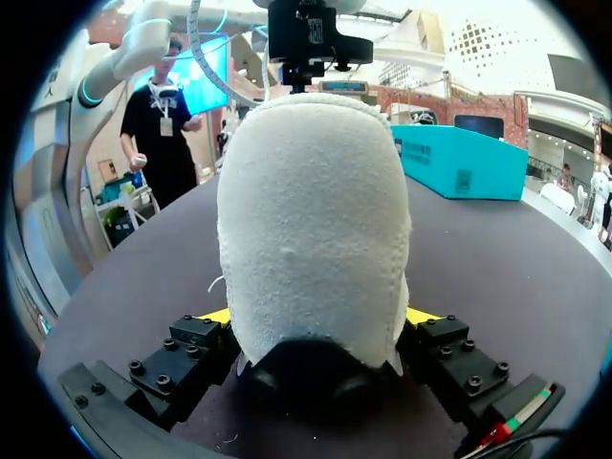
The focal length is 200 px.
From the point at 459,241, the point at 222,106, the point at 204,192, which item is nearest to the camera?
the point at 459,241

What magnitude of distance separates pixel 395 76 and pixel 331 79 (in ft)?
7.248

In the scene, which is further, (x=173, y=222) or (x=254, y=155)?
(x=173, y=222)

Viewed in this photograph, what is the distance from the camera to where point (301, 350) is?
0.174 ft

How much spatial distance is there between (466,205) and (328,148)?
0.371 metres

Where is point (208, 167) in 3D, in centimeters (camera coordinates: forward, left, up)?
(363.9, 236.1, 142.6)

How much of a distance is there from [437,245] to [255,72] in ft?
24.364

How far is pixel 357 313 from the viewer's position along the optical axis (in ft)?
0.185

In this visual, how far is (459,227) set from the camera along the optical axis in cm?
23.3

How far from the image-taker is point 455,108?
4146 millimetres

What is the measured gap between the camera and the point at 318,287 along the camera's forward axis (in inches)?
2.15

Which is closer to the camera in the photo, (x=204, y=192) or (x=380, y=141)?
(x=380, y=141)

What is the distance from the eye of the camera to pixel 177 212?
355 millimetres

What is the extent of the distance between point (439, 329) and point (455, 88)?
23.010ft

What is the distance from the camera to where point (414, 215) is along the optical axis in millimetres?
270

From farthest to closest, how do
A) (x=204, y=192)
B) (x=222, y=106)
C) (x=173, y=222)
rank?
(x=222, y=106)
(x=204, y=192)
(x=173, y=222)

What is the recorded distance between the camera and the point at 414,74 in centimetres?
434.2

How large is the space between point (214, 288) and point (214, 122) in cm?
458.3

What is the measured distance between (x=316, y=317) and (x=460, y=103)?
6.937m

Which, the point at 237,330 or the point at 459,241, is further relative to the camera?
the point at 459,241

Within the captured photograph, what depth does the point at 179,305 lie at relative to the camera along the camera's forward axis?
138 mm

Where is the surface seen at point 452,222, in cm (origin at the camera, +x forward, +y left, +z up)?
(24.6, -19.1, 1.8)

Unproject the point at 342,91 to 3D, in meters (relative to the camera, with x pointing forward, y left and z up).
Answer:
(5.627, -0.776, 4.948)
